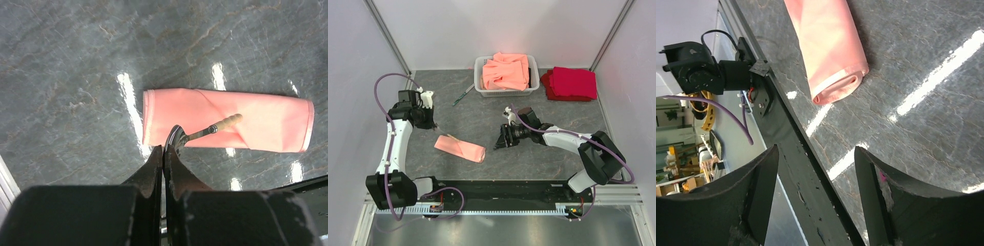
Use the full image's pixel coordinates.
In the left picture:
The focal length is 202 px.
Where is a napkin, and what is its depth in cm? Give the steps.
Position in the image: (256, 123)
Endpoints: (142, 115), (313, 124)
Apparent size = √((313 - 142)² + (124 - 115)²) = 171 px
True size ≈ 24.5 cm
Depth = focal length · true size / apparent size = 202 · 24.5 / 171 = 28.9 cm
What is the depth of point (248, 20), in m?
0.270
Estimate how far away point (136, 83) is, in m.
0.281
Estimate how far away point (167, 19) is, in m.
0.260
